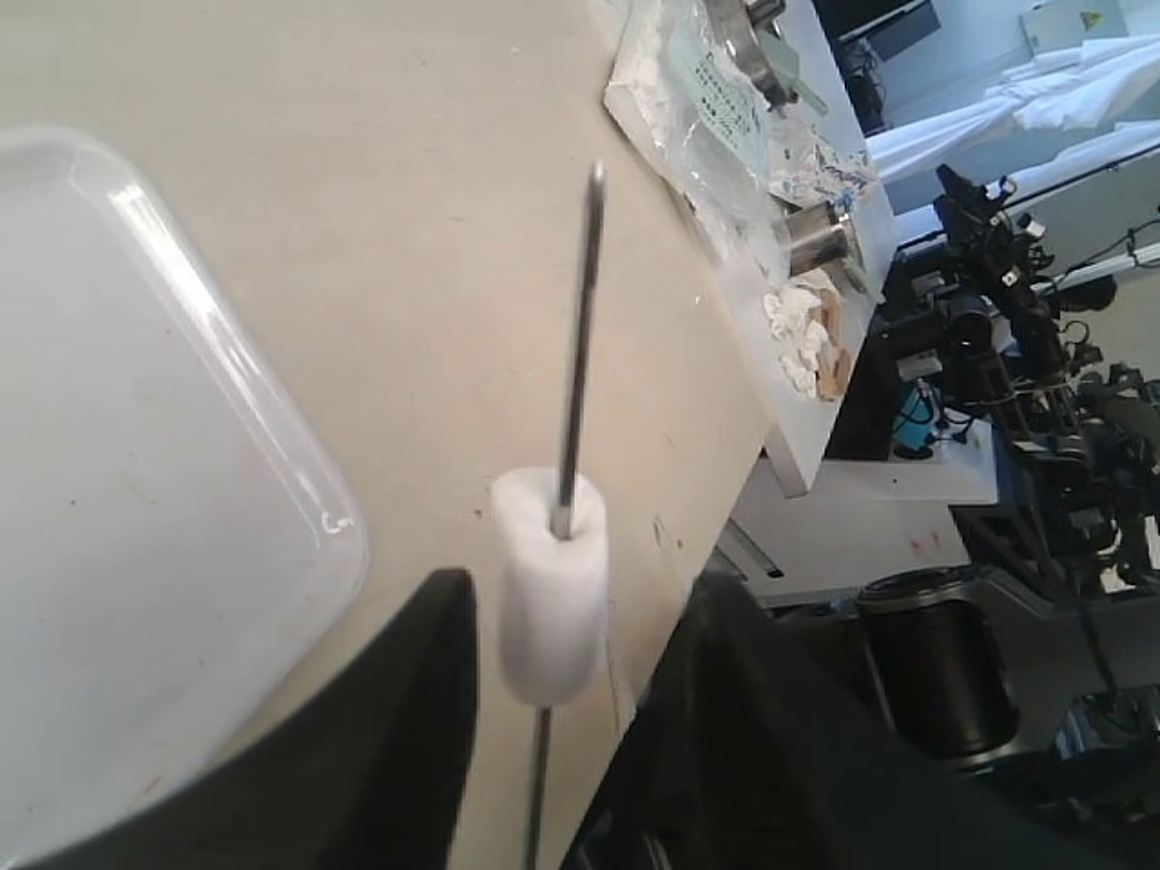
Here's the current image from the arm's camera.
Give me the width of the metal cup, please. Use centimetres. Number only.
7.6
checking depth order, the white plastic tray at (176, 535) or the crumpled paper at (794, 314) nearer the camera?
white plastic tray
